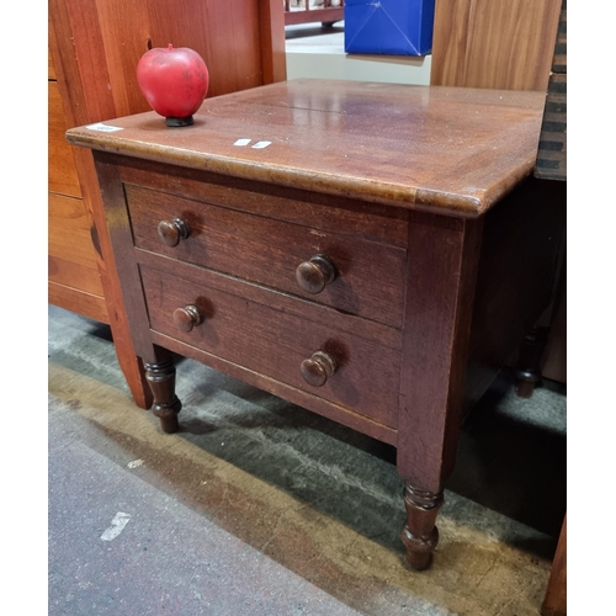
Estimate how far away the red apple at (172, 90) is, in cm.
80.7
